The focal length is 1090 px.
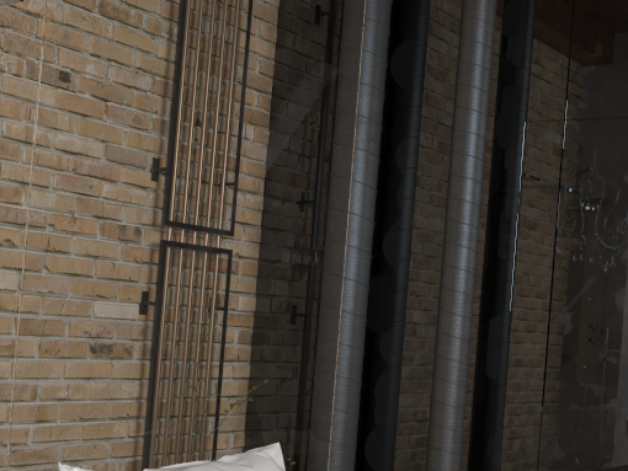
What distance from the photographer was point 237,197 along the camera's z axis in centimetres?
324

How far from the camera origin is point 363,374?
4.69 meters

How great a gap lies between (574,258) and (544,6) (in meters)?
1.00

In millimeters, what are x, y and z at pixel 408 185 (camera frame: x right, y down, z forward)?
(391, -210, 4667)

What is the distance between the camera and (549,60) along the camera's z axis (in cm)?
438

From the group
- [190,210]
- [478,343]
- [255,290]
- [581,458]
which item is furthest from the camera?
[478,343]

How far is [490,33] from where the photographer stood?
14.2 feet

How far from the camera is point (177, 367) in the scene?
304cm

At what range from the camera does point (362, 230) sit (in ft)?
14.9

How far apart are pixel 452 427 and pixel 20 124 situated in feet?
7.45

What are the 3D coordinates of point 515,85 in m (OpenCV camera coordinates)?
(0.79, -0.59, 4.45)

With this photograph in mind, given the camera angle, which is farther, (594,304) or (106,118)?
(594,304)

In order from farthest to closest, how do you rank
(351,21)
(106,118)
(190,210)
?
(351,21) > (190,210) > (106,118)

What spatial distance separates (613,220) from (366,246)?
0.97 m

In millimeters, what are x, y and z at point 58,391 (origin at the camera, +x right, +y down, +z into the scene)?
(-637, 390, 2667)

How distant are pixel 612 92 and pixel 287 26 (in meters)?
1.43

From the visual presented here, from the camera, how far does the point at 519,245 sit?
14.3ft

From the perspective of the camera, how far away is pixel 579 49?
431cm

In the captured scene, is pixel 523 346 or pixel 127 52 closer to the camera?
pixel 127 52

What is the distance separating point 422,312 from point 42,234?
226 cm

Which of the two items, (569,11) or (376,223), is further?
(376,223)

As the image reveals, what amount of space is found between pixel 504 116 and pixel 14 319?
98.3 inches

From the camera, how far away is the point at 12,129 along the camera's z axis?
8.32ft
